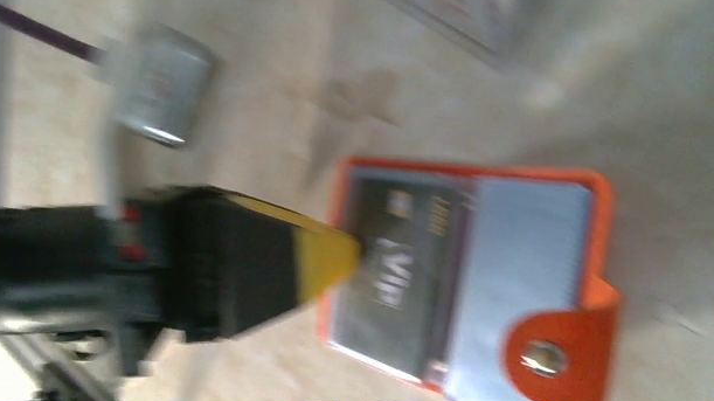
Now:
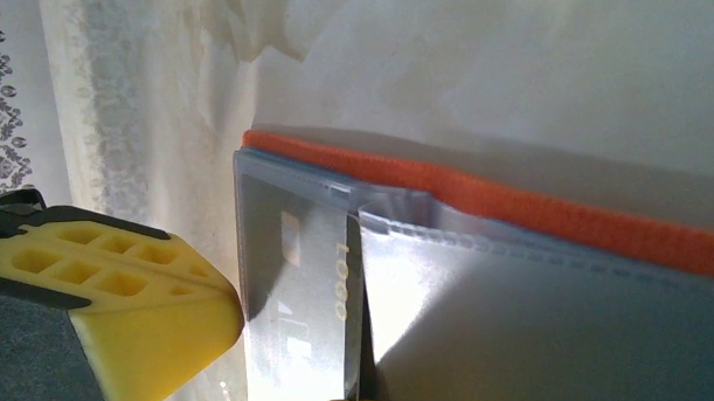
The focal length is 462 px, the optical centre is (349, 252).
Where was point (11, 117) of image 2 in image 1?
out of view
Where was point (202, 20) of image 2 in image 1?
[309, 97]
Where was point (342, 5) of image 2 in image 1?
[429, 105]
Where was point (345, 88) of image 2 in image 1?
[426, 139]
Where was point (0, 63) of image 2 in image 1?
out of view
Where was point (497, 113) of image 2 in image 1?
[504, 151]
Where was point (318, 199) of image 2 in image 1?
[420, 184]
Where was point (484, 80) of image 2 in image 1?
[499, 139]
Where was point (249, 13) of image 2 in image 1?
[357, 99]
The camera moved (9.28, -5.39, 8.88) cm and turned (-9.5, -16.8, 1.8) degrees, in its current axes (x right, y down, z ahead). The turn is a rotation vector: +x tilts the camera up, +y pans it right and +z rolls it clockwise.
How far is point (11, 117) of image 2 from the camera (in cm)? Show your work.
Same point in image 1: out of view, so can't triangulate
Estimated depth ≈ 54.9 cm
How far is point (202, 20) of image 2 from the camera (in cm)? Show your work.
Same point in image 1: (309, 97)
Lens distortion: small
Corrected for the turn = (309, 97) rotated by (9.5, 16.8, -1.8) degrees = (442, 1)
Parallax in x = 442 - 202 = 240 px
Pixels from centre = 442 - 349 = 93 px
Depth = (focal length × move right - pixels from centre × move ahead) / parallax = (462 × 9.28 - 93 × 8.88) / 240 = (4287.36 - 825.84) / 240 = 3461.52 / 240 = 14.4 cm
